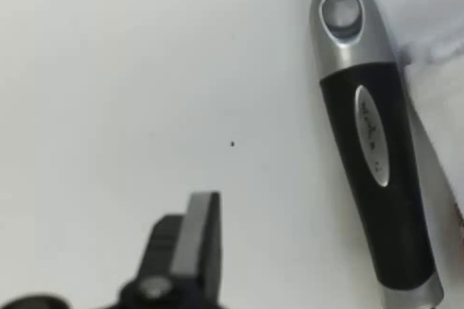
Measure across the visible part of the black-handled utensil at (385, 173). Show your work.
Real size ≈ 2.5 cm
Endpoints: (348, 182), (414, 166)
Size in pixels = √((414 - 348)² + (182 - 166)²) = 68 px
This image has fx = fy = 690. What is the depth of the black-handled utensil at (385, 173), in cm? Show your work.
Depth = focal length × real size / size in pixels = 690 × 2.5 / 68 = 25.4 cm
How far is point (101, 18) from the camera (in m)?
0.278
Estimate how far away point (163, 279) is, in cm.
11.4
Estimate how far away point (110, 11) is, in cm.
27.7
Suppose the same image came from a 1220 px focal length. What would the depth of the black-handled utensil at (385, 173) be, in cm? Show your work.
Depth = focal length × real size / size in pixels = 1220 × 2.5 / 68 = 44.9 cm
